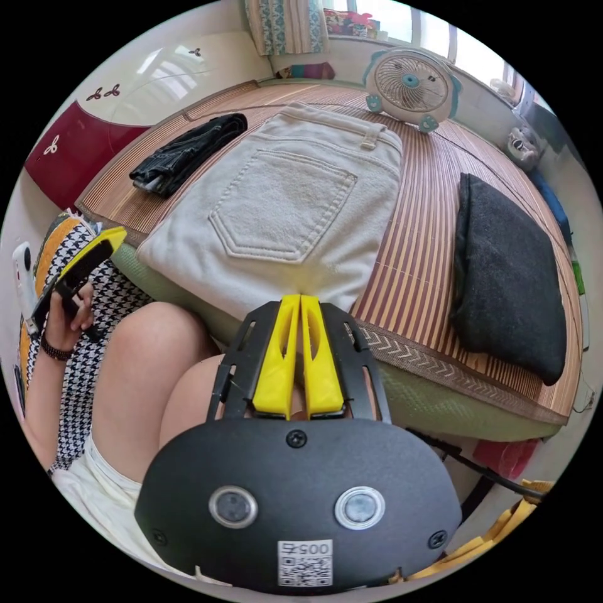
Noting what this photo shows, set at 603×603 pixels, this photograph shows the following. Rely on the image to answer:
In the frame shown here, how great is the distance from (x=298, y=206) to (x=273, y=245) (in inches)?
2.03

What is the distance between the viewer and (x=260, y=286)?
171mm

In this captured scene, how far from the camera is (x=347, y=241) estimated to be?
0.166 m

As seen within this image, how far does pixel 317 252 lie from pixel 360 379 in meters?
0.127

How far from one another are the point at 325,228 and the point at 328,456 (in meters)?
0.173

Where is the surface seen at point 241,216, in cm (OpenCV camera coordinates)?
(-6.7, -9.6, 17.1)

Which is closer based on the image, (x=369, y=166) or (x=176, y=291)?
(x=369, y=166)

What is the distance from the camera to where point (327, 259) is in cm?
16.6

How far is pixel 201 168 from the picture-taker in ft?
0.874

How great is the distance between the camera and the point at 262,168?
0.175 meters

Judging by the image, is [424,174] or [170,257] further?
[424,174]

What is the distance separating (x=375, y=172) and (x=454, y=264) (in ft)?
0.495

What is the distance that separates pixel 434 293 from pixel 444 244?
81mm

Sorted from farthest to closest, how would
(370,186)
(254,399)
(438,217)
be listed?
1. (438,217)
2. (370,186)
3. (254,399)

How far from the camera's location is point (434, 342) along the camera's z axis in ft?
0.533

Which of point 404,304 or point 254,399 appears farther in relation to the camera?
point 404,304

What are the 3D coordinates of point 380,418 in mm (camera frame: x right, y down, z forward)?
(30, 43, 55)

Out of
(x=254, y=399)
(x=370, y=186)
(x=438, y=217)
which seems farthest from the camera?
(x=438, y=217)

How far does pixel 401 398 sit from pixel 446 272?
0.535 feet

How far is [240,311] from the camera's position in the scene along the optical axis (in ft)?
0.568

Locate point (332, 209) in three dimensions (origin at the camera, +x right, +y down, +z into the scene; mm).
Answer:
(30, -98, 164)

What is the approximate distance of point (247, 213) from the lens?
0.171m

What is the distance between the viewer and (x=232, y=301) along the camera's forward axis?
17.2 centimetres
